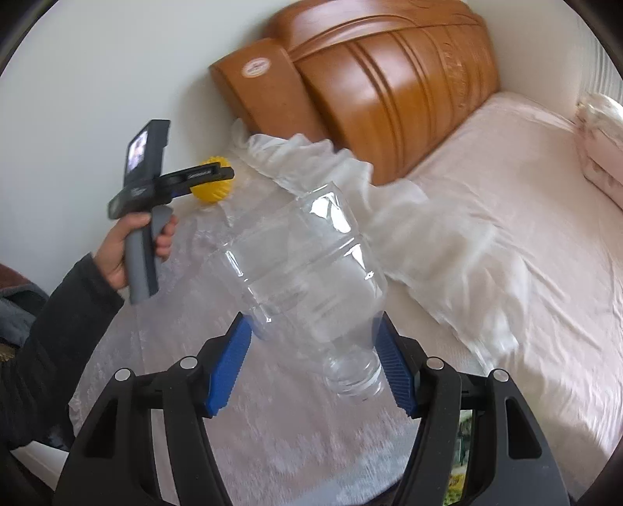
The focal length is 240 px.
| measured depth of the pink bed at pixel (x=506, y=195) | 20.2 inches |
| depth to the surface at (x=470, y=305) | 6.0 inches |
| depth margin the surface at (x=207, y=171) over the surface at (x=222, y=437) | 3.5 inches |
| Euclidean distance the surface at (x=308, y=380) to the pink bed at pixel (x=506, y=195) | 28.5 inches |
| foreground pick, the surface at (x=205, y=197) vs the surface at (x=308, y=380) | the surface at (x=308, y=380) |
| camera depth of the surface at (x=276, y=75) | 14.4 inches |
